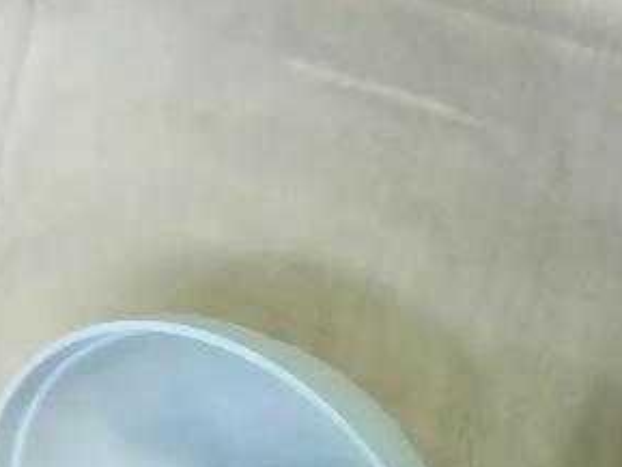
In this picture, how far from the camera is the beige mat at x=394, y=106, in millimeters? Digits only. 179
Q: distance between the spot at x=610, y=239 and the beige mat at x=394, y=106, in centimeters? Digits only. 5.7
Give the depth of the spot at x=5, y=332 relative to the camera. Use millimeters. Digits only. 230
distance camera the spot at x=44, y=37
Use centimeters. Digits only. 21.7
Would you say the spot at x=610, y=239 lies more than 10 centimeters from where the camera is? yes
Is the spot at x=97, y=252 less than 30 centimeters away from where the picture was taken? yes
